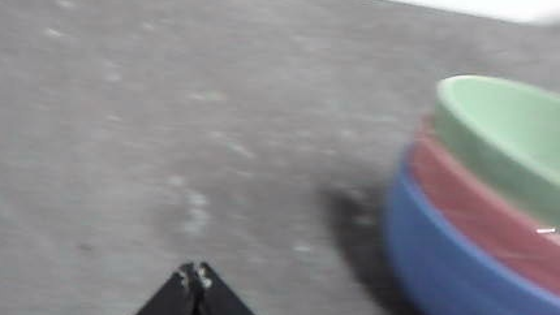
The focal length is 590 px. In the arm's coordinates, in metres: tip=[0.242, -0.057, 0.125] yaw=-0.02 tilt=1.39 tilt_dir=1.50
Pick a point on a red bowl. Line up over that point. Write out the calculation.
Red bowl: pixel (498, 221)
Where the gripper would land: below the picture
Offset right in the picture ~ 0.140 m
Offset up in the picture ~ 0.103 m
Picture right, in the arm's axes = (cos(yaw), sin(yaw)) = (cos(-0.02), sin(-0.02)) = (1.000, -0.020)
Picture up, in the arm's axes = (-sin(yaw), cos(yaw)) = (0.020, 1.000)
Move = offset right * picture right + offset up * picture up = 0.140 * (1.000, -0.020) + 0.103 * (0.020, 1.000) = (0.142, 0.100) m
Goal = tip + move = (0.242, -0.057) + (0.142, 0.100) = (0.384, 0.043) m
Distance to move = sqrt(0.142**2 + 0.100**2) = 0.174 m
Lined up before moving (within 0.02 m)? 0.174 >= 0.02, so no
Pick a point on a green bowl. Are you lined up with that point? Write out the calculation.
Green bowl: pixel (532, 139)
Where the gripper would land: below the picture
Offset right in the picture ~ 0.215 m
Offset up in the picture ~ 0.210 m
Picture right, in the arm's axes = (cos(yaw), sin(yaw)) = (cos(-0.02), sin(-0.02)) = (1.000, -0.020)
Picture up, in the arm's axes = (-sin(yaw), cos(yaw)) = (0.020, 1.000)
Move = offset right * picture right + offset up * picture up = 0.215 * (1.000, -0.020) + 0.210 * (0.020, 1.000) = (0.219, 0.206) m
Goal = tip + move = (0.242, -0.057) + (0.219, 0.206) = (0.461, 0.149) m
Distance to move = sqrt(0.219**2 + 0.206**2) = 0.301 m
Lined up (within 0.02 m)? 0.301 >= 0.02, so no
